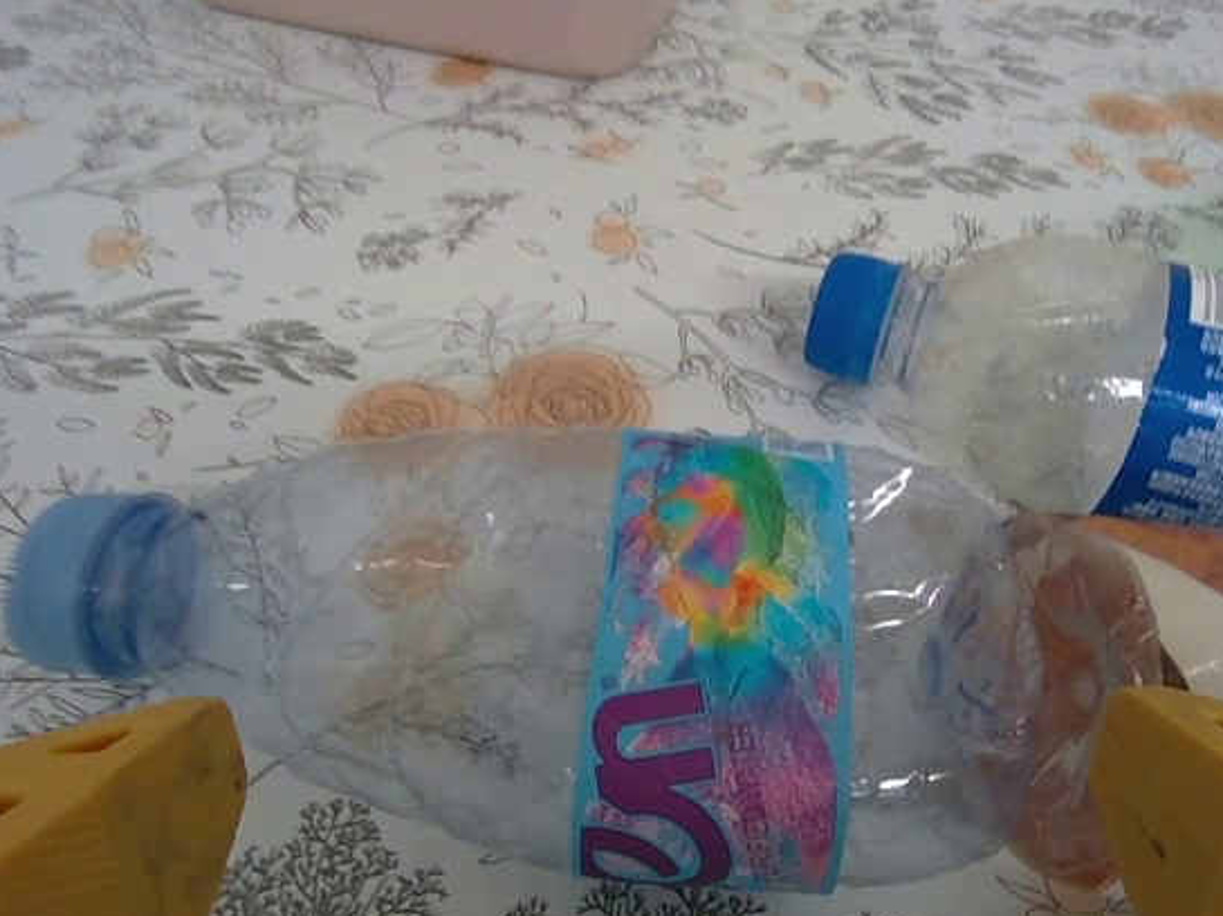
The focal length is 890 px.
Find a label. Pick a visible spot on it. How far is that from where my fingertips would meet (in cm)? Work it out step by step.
Where the fingertips would meet: pixel (665, 738), depth: about 9.3 cm
Label: pixel (714, 755), depth: about 12.1 cm
Forward = object depth - fingertip depth = 12.1 - 9.3 = 2.8 cm
Right of the fingertips: about 0.7 cm
Down from the fingertips: about 1.3 cm
Distance = sqrt(forward^2 + right^2 + down^2) = sqrt(2.8^2 + 0.7^2 + 1.3^2) = 3.2 cm
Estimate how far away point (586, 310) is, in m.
0.24
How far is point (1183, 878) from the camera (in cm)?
7.9
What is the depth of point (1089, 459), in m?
0.19
